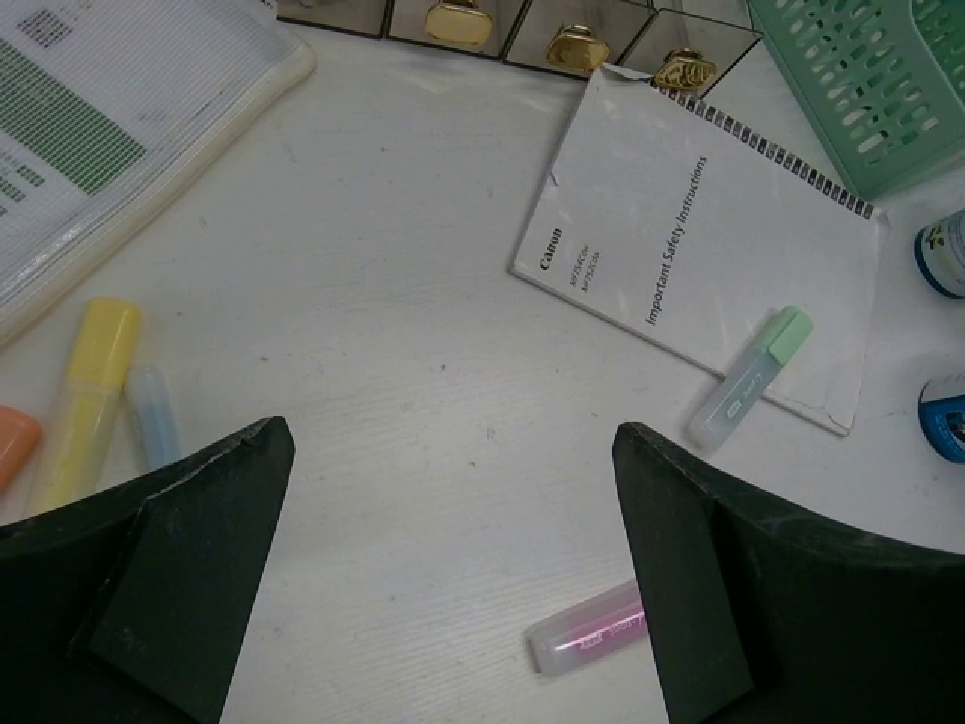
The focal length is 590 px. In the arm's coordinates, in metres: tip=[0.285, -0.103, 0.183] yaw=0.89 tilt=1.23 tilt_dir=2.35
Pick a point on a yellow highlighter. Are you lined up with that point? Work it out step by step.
Yellow highlighter: at (86, 394)
Spot straight below the gripper: (363, 500)
Gap right in the image ≈ -0.129 m
Gap up in the image ≈ 0.041 m
Image right, in the arm's axes = (cos(yaw), sin(yaw)) = (cos(0.89), sin(0.89)) = (0.629, 0.777)
Image up, in the arm's axes = (-sin(yaw), cos(yaw)) = (-0.777, 0.629)
Move = gap right · image right + gap up · image up = -0.129 · (0.629, 0.777) + 0.041 · (-0.777, 0.629) = (-0.113, -0.074) m
Goal = tip + move = (0.285, -0.103) + (-0.113, -0.074) = (0.172, -0.177) m
Distance to move = √((-0.113)² + (-0.074)²) = 0.135 m
Lined up (within 0.02 m)? 0.135 ≥ 0.02, so no
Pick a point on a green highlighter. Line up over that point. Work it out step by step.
Green highlighter: at (751, 379)
Spot straight below the gripper: (363, 500)
Gap right in the image ≈ 0.231 m
Gap up in the image ≈ 0.079 m
Image right, in the arm's axes = (cos(yaw), sin(yaw)) = (cos(0.89), sin(0.89)) = (0.629, 0.777)
Image up, in the arm's axes = (-sin(yaw), cos(yaw)) = (-0.777, 0.629)
Move = gap right · image right + gap up · image up = 0.231 · (0.629, 0.777) + 0.079 · (-0.777, 0.629) = (0.084, 0.229) m
Goal = tip + move = (0.285, -0.103) + (0.084, 0.229) = (0.369, 0.126) m
Distance to move = √(0.084² + 0.229²) = 0.244 m
Lined up before moving (within 0.02 m)? 0.244 ≥ 0.02, so no
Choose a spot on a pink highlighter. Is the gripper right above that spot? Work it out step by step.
Pink highlighter: at (596, 626)
Spot straight below the gripper: (363, 500)
Gap right in the image ≈ 0.122 m
Gap up in the image ≈ -0.061 m
Image right, in the arm's axes = (cos(yaw), sin(yaw)) = (cos(0.89), sin(0.89)) = (0.629, 0.777)
Image up, in the arm's axes = (-sin(yaw), cos(yaw)) = (-0.777, 0.629)
Move = gap right · image right + gap up · image up = 0.122 · (0.629, 0.777) + (-0.061) · (-0.777, 0.629) = (0.124, 0.056) m
Goal = tip + move = (0.285, -0.103) + (0.124, 0.056) = (0.409, -0.047) m
Distance to move = √(0.124² + 0.056²) = 0.136 m
Lined up (within 0.02 m)? 0.136 ≥ 0.02, so no
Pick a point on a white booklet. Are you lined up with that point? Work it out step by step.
White booklet: at (709, 225)
Spot straight below the gripper: (363, 500)
Gap right in the image ≈ 0.219 m
Gap up in the image ≈ 0.189 m
Image right, in the arm's axes = (cos(yaw), sin(yaw)) = (cos(0.89), sin(0.89)) = (0.629, 0.777)
Image up, in the arm's axes = (-sin(yaw), cos(yaw)) = (-0.777, 0.629)
Move = gap right · image right + gap up · image up = 0.219 · (0.629, 0.777) + 0.189 · (-0.777, 0.629) = (-0.009, 0.289) m
Goal = tip + move = (0.285, -0.103) + (-0.009, 0.289) = (0.276, 0.186) m
Distance to move = √((-0.009)² + 0.289²) = 0.289 m
Lined up (within 0.02 m)? 0.289 ≥ 0.02, so no
